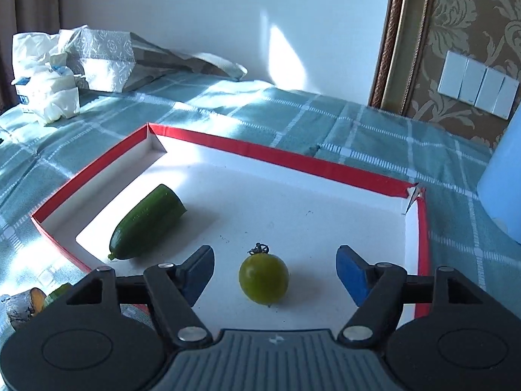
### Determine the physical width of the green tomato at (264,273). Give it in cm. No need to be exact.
Approximately 3 centimetres.

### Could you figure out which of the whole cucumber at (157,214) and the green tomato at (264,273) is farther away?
The whole cucumber.

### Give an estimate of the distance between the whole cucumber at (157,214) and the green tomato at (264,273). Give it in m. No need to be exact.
Approximately 0.10 metres.

